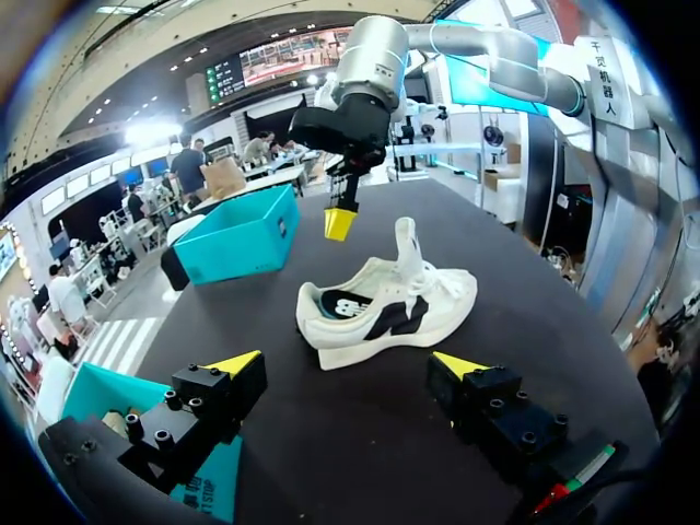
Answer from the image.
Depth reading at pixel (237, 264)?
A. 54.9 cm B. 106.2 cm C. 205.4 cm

A

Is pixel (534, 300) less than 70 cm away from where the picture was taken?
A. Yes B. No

A

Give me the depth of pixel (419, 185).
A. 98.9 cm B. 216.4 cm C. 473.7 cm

A

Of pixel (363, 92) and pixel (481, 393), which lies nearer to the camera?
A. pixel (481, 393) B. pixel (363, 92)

A

